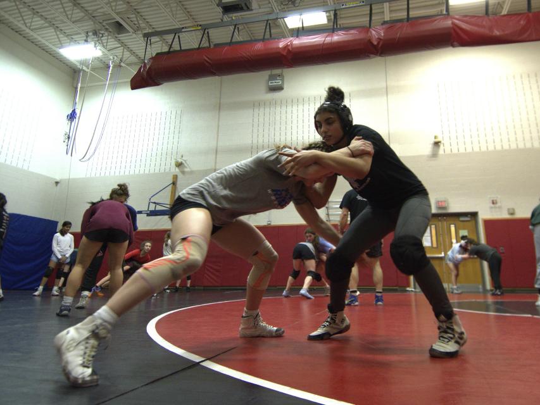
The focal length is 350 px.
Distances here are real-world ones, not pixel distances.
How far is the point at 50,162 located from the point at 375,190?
13685 mm

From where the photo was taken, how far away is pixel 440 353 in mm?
1749

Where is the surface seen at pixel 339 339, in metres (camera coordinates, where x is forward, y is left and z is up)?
(2.29, -0.45, -0.89)

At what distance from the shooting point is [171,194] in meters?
11.8

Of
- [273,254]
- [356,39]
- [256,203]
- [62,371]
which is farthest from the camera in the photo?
[356,39]

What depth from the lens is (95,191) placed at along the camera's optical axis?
41.4ft

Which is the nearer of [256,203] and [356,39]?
[256,203]

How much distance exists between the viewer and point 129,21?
36.7 feet

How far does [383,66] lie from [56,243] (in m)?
10.5

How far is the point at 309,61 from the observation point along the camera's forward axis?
8399 millimetres

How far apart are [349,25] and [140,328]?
11.5 metres

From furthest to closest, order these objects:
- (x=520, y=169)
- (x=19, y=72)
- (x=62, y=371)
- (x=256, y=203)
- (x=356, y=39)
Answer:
1. (x=19, y=72)
2. (x=520, y=169)
3. (x=356, y=39)
4. (x=256, y=203)
5. (x=62, y=371)

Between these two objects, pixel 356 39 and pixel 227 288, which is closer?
pixel 356 39

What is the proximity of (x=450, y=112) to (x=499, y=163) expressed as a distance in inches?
78.1

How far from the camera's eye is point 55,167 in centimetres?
1296

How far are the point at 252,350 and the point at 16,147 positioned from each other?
1268 centimetres

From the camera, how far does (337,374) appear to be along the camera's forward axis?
1448 millimetres

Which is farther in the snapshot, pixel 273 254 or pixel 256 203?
pixel 273 254

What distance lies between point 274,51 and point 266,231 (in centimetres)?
495

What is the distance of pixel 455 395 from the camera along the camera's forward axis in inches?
47.2

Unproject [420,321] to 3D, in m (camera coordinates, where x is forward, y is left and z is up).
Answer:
(3.08, -1.31, -1.04)

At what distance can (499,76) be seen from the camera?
10352 millimetres

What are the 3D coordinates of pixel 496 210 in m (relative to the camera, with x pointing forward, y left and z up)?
(9.57, -6.14, -0.22)
